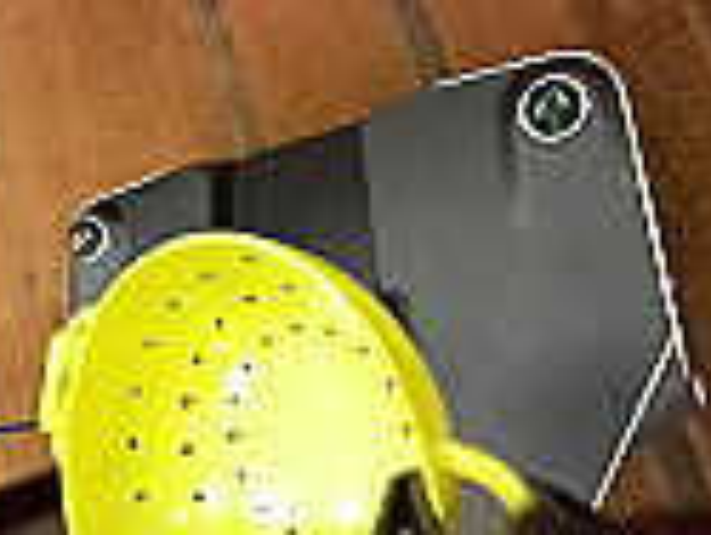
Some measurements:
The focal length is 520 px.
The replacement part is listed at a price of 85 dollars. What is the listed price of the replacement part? The replacement part is listed at 85 dollars.
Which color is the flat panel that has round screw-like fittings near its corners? Dark grey
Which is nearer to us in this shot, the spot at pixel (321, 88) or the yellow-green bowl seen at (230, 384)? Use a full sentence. Of the two, the spot at pixel (321, 88) and the yellow-green bowl seen at (230, 384), the one nearest the camera is the yellow-green bowl seen at (230, 384).
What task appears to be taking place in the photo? A perforated yellow strainer appears to be being handled or moved by its handle.
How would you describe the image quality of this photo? The image is low in resolution and blurry, with overly sharpened edges and some bright glare.
